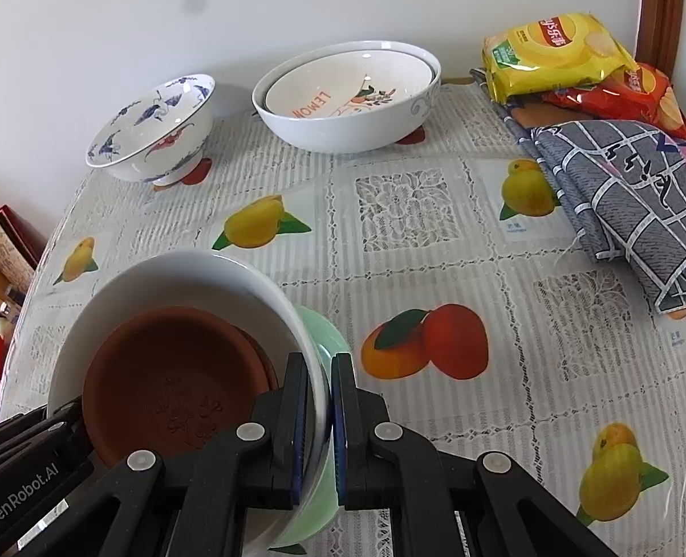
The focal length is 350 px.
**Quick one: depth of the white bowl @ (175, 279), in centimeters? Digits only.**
13.3

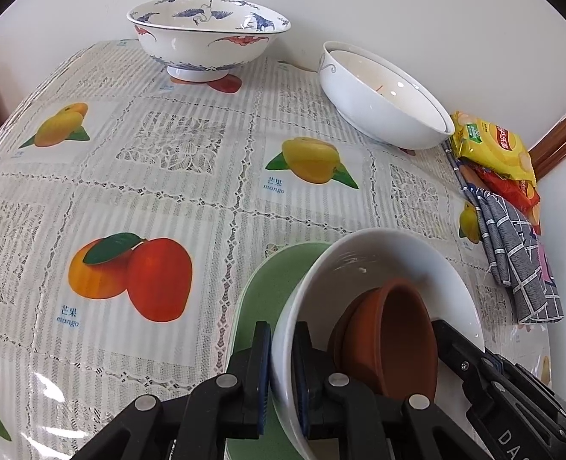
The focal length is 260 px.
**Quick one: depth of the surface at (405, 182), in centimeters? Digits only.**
26.5

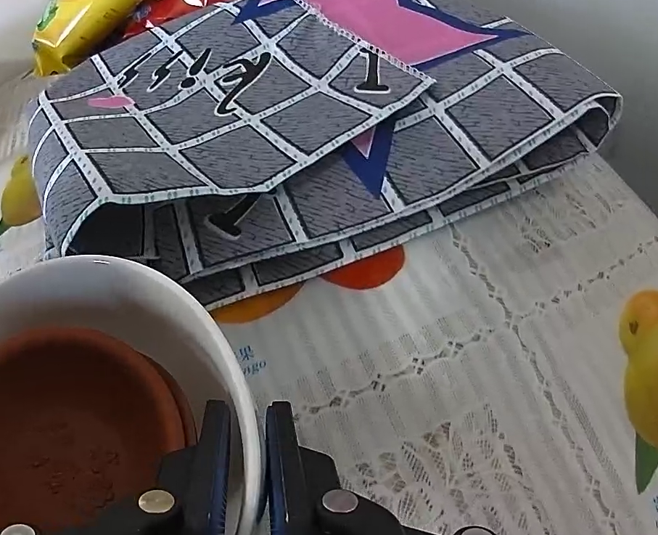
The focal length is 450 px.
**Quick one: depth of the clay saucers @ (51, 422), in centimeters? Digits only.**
11.1

